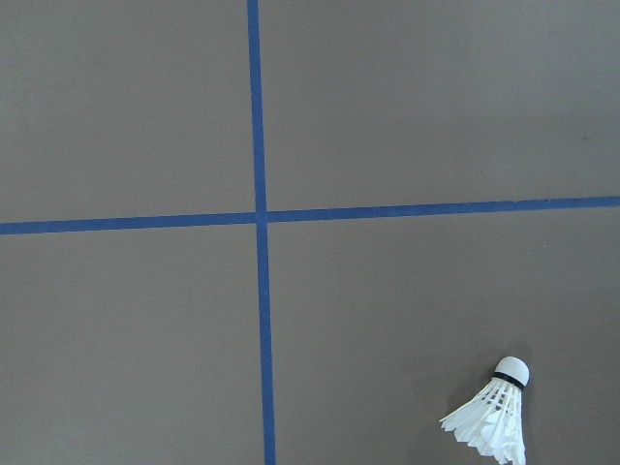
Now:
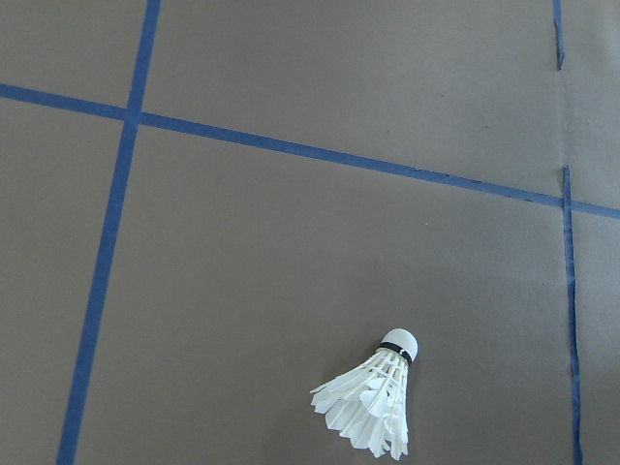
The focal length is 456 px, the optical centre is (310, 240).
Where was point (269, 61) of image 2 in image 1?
[362, 134]
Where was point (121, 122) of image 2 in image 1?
[254, 224]
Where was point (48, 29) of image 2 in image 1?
[184, 160]
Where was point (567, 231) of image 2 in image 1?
out of view
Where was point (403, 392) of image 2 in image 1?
[518, 418]
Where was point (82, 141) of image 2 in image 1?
[229, 248]
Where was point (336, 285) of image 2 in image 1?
[450, 324]
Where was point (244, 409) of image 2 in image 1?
[389, 433]
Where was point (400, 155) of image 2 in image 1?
[496, 192]
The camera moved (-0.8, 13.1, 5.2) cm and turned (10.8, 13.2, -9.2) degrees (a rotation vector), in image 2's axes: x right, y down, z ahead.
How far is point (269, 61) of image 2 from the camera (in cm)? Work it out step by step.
In image 1: (362, 134)
Lens distortion: small
With the camera's turn undone = (362, 134) rotated by (-10.8, -13.2, 9.2) degrees = (266, 223)
Parallax in y = 223 − 61 = 162 px
Pixels from centre = 223 − 240 = -17 px
Depth = (focal length × move down − pixels from centre × move ahead) ÷ parallax = (456 × 13.1 − (-17) × 5.2) ÷ 162 = (5973.6 − (-88.4)) ÷ 162 = 6062 ÷ 162 = 37.4 cm
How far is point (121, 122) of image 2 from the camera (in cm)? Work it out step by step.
In image 1: (254, 224)
Lens distortion: small
With the camera's turn undone = (254, 224) rotated by (-10.8, -13.2, 9.2) degrees = (138, 294)
Parallax in y = 294 − 122 = 172 px
Pixels from centre = 294 − 240 = 54 px
Depth = (focal length × move down − pixels from centre × move ahead) ÷ parallax = (456 × 13.1 − 54 × 5.2) ÷ 172 = (5973.6 − 280.8) ÷ 172 = 5692.8 ÷ 172 = 33.1 cm
